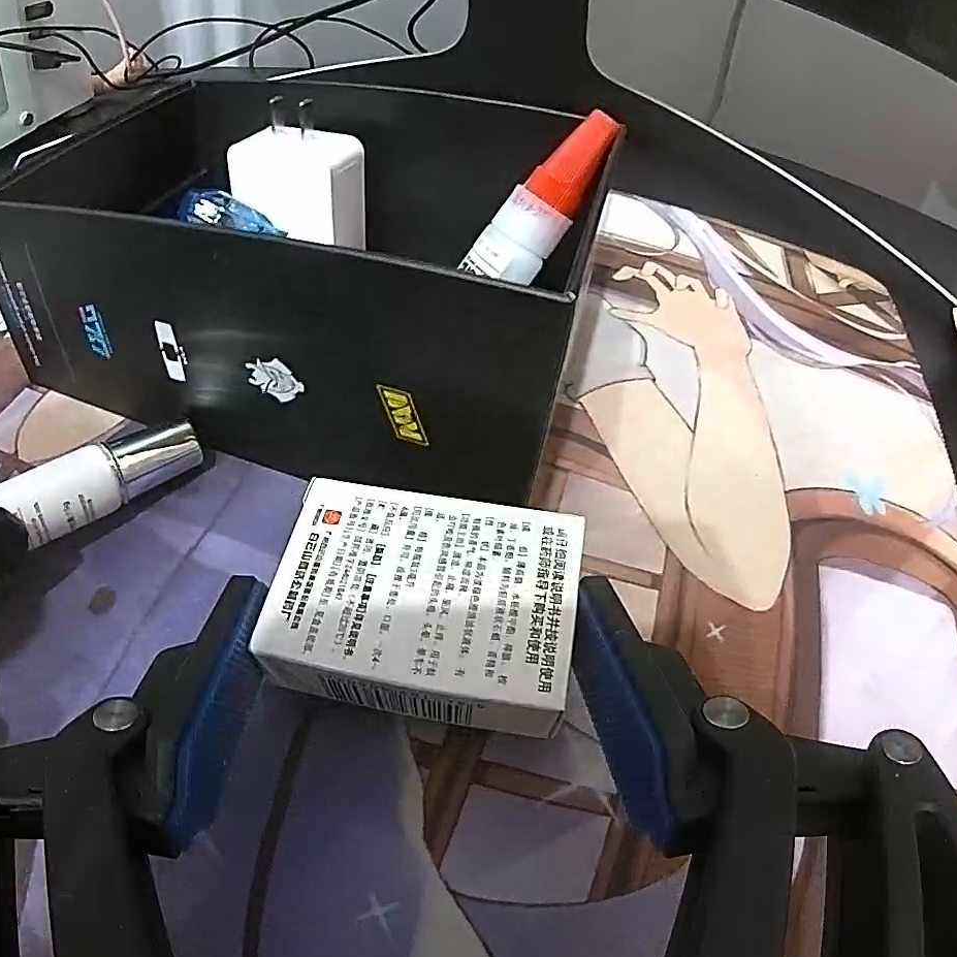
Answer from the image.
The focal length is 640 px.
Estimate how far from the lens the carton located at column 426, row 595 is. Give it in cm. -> 10.9 cm
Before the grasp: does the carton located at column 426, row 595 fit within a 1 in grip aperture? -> No
